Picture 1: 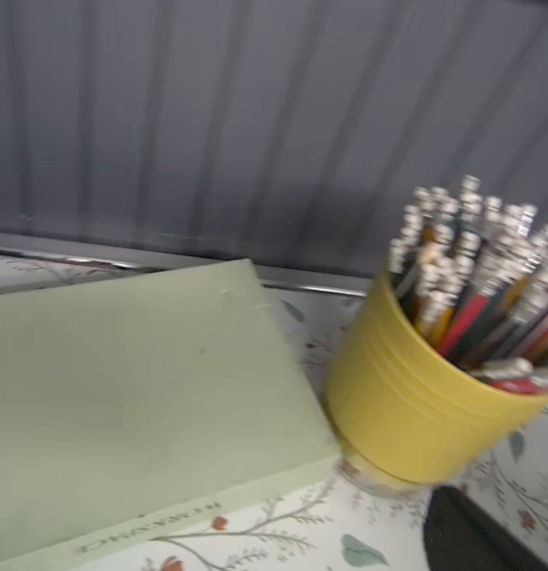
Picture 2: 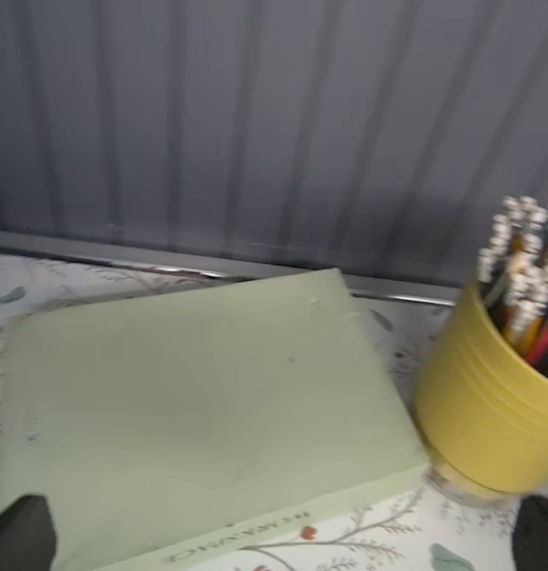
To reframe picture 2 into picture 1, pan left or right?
Right
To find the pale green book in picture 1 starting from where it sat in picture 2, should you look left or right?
Left
